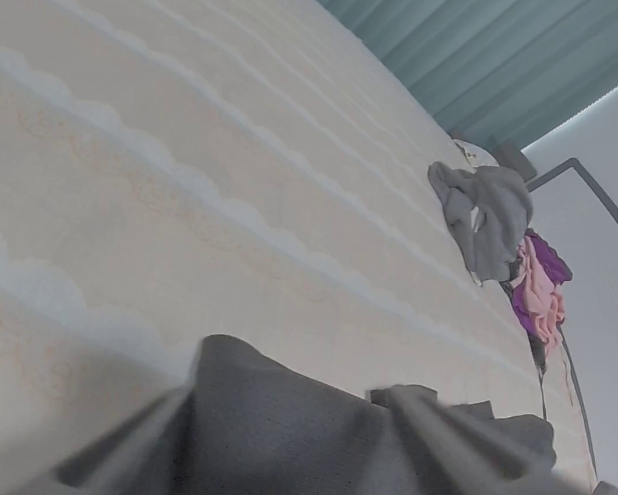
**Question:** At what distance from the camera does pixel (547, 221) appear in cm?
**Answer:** 113.7 cm

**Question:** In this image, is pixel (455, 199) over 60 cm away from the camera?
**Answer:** no

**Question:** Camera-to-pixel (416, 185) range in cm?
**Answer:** 38.6 cm

